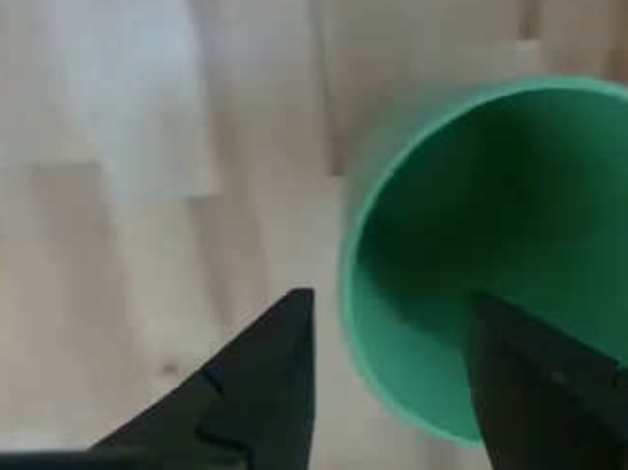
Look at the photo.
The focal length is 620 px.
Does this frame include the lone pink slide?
No.
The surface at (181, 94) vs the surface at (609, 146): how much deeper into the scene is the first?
Approximately 0.076 m.
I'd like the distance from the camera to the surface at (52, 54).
Approximately 0.229 m.
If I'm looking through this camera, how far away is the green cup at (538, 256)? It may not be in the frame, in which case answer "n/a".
Approximately 0.205 m.
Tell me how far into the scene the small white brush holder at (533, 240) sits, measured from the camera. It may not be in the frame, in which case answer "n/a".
n/a
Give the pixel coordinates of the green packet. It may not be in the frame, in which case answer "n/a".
n/a
